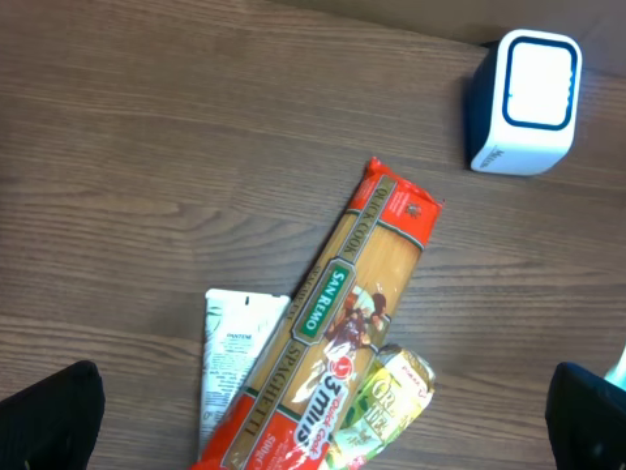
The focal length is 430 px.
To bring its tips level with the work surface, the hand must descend 30 centimetres.
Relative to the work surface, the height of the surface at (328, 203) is 0 centimetres.
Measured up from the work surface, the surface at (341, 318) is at 6 centimetres.
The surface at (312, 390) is 7 centimetres above the work surface.
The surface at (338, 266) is 5 centimetres above the work surface.
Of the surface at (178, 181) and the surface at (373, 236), the surface at (178, 181) is lower.
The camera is 40 centimetres above the work surface.
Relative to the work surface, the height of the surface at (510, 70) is 8 centimetres.
